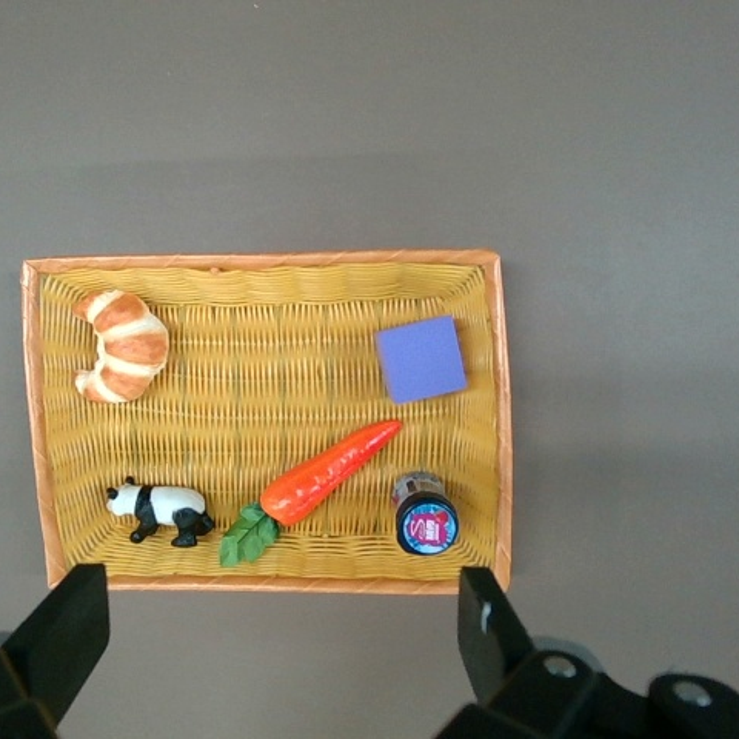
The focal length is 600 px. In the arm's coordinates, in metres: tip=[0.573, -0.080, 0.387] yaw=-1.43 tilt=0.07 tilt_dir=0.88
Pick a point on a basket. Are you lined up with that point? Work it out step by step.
Basket: at (270, 377)
Spot straight below the gripper: (329, 427)
Error right in the image ~ -0.053 m
Error up in the image ~ 0.046 m
Image right, in the arm's axes = (cos(yaw), sin(yaw)) = (cos(-1.43), sin(-1.43)) = (0.140, -0.990)
Image up, in the arm's axes = (-sin(yaw), cos(yaw)) = (0.990, 0.140)
Move = error right * image right + error up * image up = -0.053 * (0.140, -0.990) + 0.046 * (0.990, 0.140) = (0.038, 0.059) m
Target = tip + move = (0.573, -0.080) + (0.038, 0.059) = (0.611, -0.021) m
Distance to move = sqrt(0.038**2 + 0.059**2) = 0.070 m
Lined up (within 0.02 m)? 0.070 >= 0.02, so no
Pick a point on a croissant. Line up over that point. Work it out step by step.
Croissant: at (133, 337)
Spot straight below the gripper: (329, 427)
Error right in the image ~ -0.163 m
Error up in the image ~ 0.085 m
Image right, in the arm's axes = (cos(yaw), sin(yaw)) = (cos(-1.43), sin(-1.43)) = (0.140, -0.990)
Image up, in the arm's axes = (-sin(yaw), cos(yaw)) = (0.990, 0.140)
Move = error right * image right + error up * image up = -0.163 * (0.140, -0.990) + 0.085 * (0.990, 0.140) = (0.061, 0.173) m
Target = tip + move = (0.573, -0.080) + (0.061, 0.173) = (0.634, 0.093) m
Distance to move = sqrt(0.061**2 + 0.173**2) = 0.183 m
Lined up to begin with (within 0.02 m)? 0.183 >= 0.02, so no
